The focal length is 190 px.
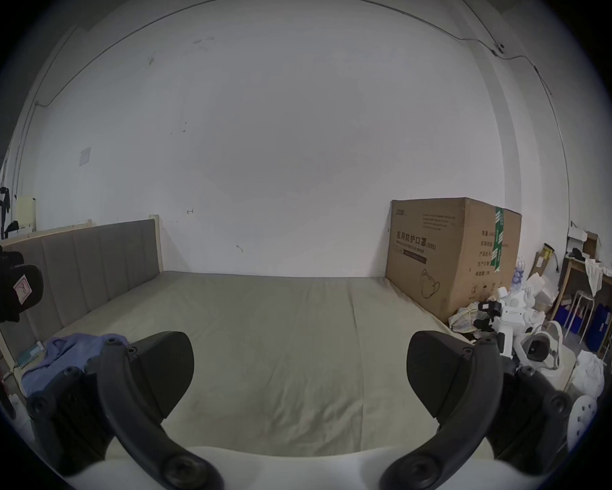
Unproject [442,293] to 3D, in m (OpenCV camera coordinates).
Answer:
(0.561, 0.199, 0.648)

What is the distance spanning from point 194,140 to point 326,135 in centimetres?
82.1

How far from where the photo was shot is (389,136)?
1018 mm

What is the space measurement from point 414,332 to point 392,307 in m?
0.20

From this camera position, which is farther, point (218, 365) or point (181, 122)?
point (181, 122)

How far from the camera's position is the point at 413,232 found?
2.967 ft

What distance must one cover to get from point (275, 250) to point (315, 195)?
1.306ft

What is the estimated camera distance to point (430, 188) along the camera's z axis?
1089 millimetres

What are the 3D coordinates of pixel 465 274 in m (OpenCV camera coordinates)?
(0.623, 0.114, 0.581)

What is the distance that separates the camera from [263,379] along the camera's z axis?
1.266 ft

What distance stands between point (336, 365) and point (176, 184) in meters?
1.27

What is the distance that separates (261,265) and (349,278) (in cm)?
54.2

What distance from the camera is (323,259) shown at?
115.0cm

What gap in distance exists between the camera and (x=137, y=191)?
3.220 feet

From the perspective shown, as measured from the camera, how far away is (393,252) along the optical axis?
1.12 m

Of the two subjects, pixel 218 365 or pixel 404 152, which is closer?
pixel 218 365

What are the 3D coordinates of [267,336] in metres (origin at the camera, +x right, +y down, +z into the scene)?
(-0.121, 0.291, 0.559)

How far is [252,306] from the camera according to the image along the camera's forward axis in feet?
2.48

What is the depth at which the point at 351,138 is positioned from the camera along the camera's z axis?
1.02 metres

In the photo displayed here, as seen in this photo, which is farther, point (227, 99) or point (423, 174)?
point (423, 174)

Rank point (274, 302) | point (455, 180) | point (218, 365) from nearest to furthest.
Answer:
1. point (218, 365)
2. point (274, 302)
3. point (455, 180)

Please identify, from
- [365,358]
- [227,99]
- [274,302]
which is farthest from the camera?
[227,99]

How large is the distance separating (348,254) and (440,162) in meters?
0.93
